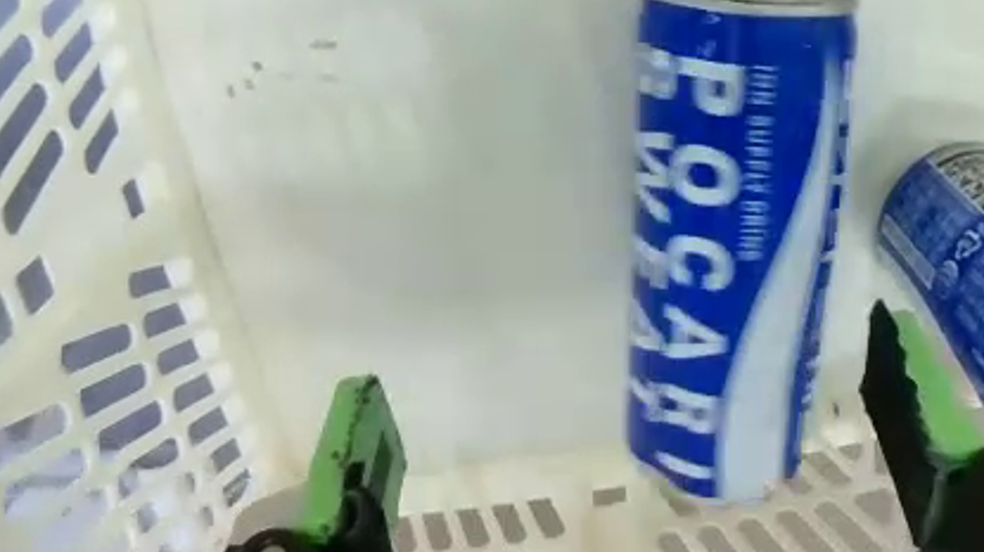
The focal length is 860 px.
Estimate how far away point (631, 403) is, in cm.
21.7
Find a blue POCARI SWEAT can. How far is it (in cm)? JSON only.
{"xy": [745, 65], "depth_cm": 17.6}
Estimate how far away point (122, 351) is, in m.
0.19
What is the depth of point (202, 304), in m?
0.24
